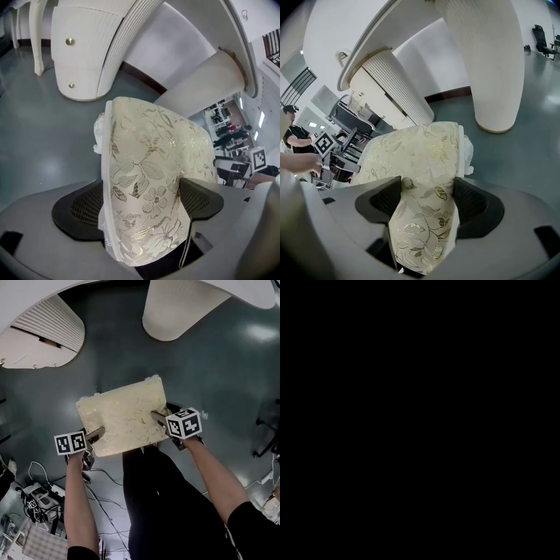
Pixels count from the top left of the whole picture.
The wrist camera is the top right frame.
Prompt: At what distance from the camera does the fabric at column 417, row 159 appear?
Response: 10.6 cm

Prompt: how far is it the fabric at column 417, row 159 to the point at column 491, row 171
Response: 46.8 cm

Prompt: From where this photo was taken, how far away is the point at column 491, row 171?
Response: 33.4 cm

Prompt: Work out which of the point at column 450, row 71 and the point at column 426, row 143 is closer to the camera.
Response: the point at column 426, row 143

Prompt: Verify: the point at column 458, row 187 has smaller depth from the camera than the point at column 482, row 157.
Response: yes

Prompt: What's the z-distance of the point at column 410, row 179 from the camera?
Response: 9.8 cm

